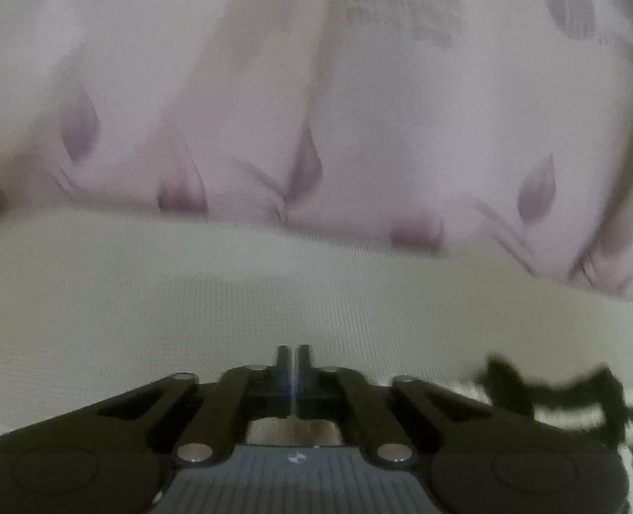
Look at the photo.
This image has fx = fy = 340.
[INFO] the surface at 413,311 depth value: 27.3 cm.
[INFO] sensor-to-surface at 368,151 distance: 28.9 cm.
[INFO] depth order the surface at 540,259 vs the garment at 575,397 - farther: The surface at 540,259.
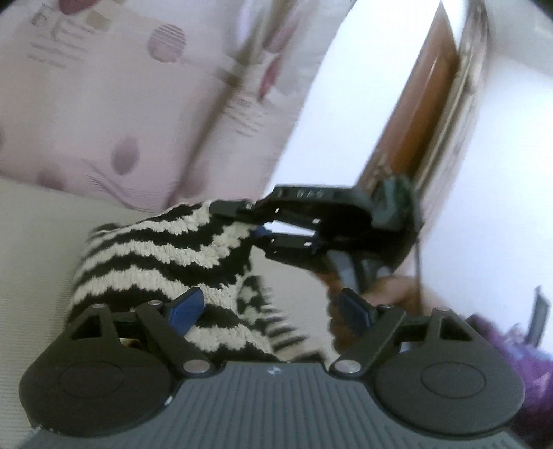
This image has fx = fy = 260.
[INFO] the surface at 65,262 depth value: 23.3 cm.
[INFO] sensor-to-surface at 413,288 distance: 19.5 cm.
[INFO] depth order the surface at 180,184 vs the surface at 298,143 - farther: The surface at 298,143.
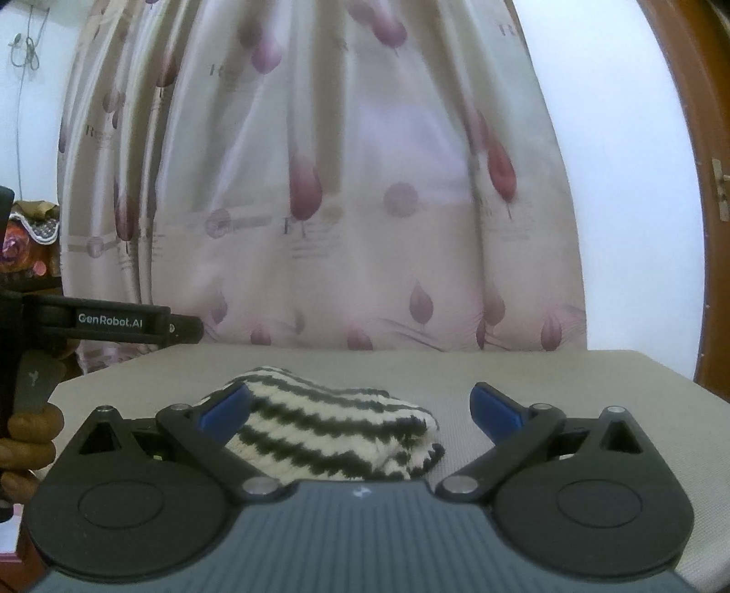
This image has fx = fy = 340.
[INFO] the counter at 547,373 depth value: 54.2 cm.
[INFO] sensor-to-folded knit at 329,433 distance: 24.3 cm.
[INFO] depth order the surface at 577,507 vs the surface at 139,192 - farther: The surface at 139,192.
